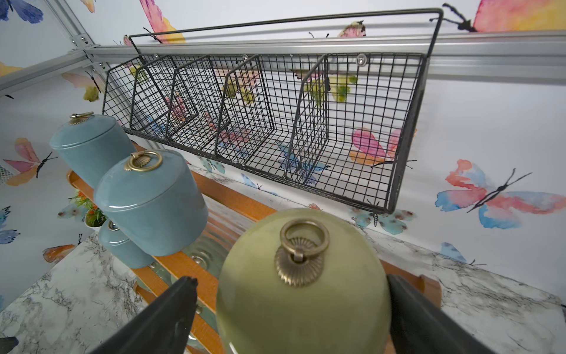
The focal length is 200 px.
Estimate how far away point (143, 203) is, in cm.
15.8
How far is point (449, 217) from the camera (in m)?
0.38
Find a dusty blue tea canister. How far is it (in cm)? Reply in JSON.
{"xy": [115, 241], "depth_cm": 29.5}
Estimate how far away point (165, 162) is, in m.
0.18
